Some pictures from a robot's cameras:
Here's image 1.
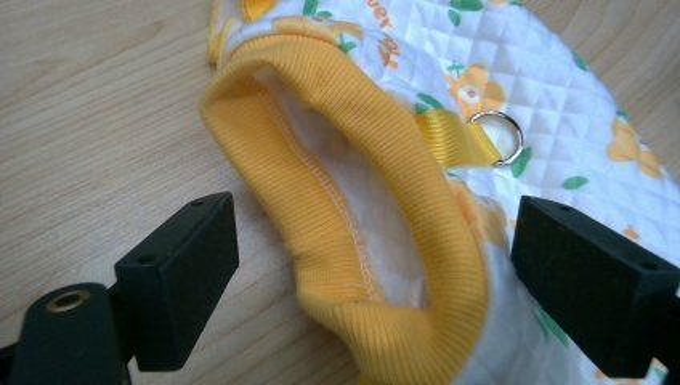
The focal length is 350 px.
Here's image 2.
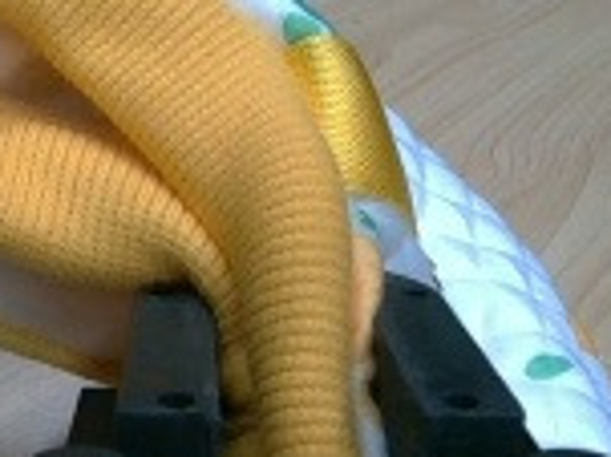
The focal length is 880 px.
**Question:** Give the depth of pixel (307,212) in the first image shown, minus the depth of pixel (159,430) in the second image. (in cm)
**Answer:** 3.8 cm

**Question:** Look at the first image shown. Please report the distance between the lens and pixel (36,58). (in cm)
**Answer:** 14.7 cm

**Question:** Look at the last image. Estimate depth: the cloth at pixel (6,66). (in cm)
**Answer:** 9.5 cm

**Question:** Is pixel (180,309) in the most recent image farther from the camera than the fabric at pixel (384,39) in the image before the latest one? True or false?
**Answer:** false

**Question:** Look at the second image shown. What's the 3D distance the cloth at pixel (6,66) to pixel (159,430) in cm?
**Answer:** 4.6 cm

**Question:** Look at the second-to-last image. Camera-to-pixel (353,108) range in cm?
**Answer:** 10.5 cm

